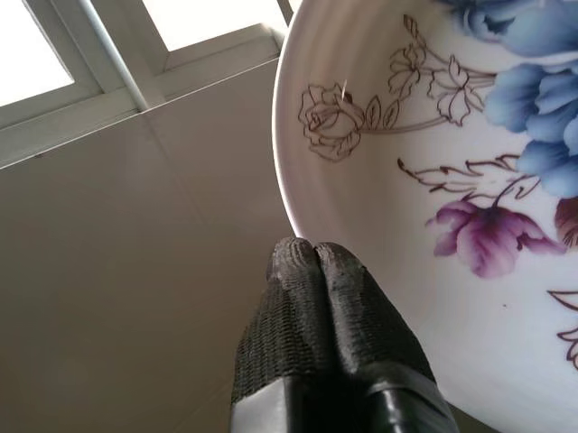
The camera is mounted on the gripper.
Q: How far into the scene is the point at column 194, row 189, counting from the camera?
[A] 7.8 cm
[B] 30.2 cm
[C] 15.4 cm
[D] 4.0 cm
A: B
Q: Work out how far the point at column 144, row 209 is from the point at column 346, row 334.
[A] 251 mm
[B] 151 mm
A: A
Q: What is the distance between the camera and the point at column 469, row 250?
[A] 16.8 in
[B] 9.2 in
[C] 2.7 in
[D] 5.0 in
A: D
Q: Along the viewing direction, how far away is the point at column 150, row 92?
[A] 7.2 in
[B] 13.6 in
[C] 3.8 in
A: B
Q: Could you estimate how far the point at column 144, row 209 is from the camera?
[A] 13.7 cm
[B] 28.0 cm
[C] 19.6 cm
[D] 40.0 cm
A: B
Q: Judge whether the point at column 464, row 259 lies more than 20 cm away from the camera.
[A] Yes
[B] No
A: B
